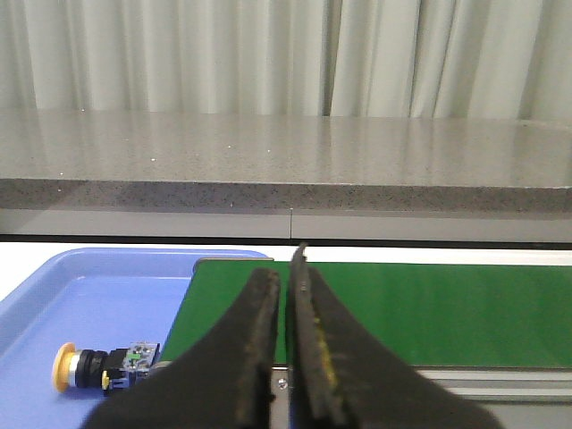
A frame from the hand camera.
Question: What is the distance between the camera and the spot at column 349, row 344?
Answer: 7.7 cm, roughly.

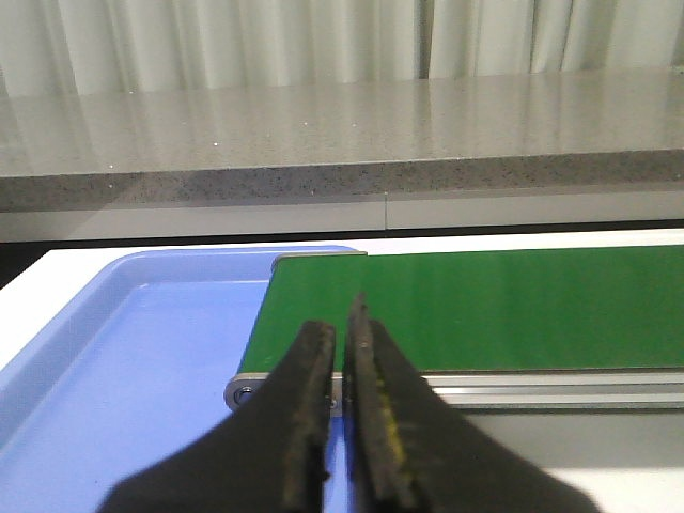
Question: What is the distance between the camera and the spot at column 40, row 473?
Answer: 32.8 cm, roughly.

